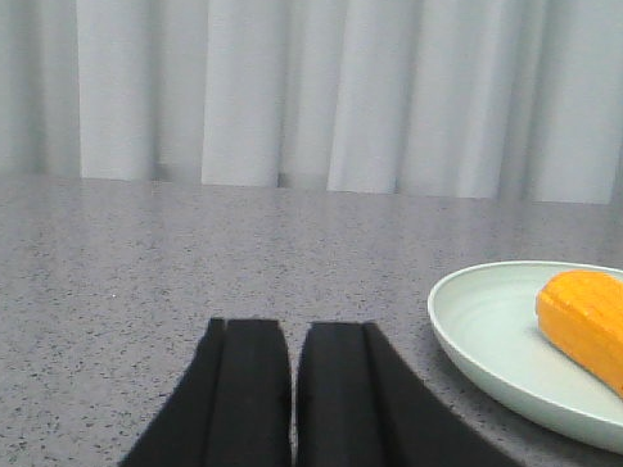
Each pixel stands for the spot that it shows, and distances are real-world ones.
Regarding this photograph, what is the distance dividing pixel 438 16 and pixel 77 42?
0.394m

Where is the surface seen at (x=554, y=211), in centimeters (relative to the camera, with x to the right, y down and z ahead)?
(26.2, -2.5, 69.1)

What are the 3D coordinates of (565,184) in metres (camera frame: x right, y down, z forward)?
(0.285, -0.056, 0.716)

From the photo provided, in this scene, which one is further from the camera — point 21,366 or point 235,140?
point 235,140

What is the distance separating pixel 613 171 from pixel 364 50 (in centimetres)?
30.8

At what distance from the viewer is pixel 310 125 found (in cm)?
72.1

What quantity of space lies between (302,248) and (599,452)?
28.9 cm

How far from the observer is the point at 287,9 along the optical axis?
0.684m

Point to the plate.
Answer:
(488,356)

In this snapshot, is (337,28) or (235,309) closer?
(235,309)

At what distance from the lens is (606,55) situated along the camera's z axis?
664 millimetres

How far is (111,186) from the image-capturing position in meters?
0.700

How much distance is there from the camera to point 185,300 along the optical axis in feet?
1.354

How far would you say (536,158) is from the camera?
0.724 meters

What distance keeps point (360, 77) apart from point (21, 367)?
48.2 centimetres

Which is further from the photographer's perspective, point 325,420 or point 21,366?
point 21,366

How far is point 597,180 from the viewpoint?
71.1 centimetres

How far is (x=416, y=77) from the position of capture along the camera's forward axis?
705 millimetres
